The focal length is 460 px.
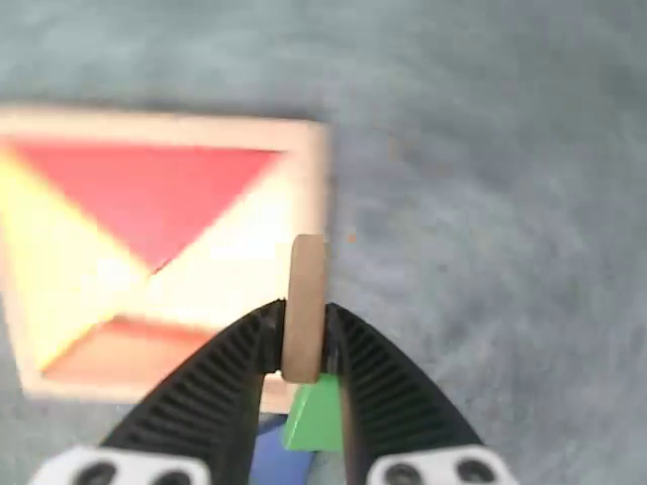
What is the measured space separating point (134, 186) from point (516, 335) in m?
0.164

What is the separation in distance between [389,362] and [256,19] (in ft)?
0.379

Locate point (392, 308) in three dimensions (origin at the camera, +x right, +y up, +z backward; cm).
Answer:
(3.1, -2.9, -19.1)

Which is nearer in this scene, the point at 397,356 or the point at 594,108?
the point at 397,356

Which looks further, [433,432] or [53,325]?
[53,325]

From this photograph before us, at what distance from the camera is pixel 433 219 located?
6.92 inches

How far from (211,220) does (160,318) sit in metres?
0.050

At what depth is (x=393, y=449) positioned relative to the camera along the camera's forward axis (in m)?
0.080

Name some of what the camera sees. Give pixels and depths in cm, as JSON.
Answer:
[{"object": "tray", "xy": [203, 127], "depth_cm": 15.9}]

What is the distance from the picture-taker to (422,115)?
0.161 m

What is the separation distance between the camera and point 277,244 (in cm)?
17.7

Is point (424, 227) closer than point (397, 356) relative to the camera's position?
No

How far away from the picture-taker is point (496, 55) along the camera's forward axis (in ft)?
0.500

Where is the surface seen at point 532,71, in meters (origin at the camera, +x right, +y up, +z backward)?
(0.071, 0.056, -0.154)

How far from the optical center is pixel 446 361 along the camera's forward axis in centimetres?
20.0

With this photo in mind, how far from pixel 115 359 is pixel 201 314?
0.044 metres

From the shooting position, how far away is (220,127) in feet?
0.520

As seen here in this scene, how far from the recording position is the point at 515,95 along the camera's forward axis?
15.7 centimetres
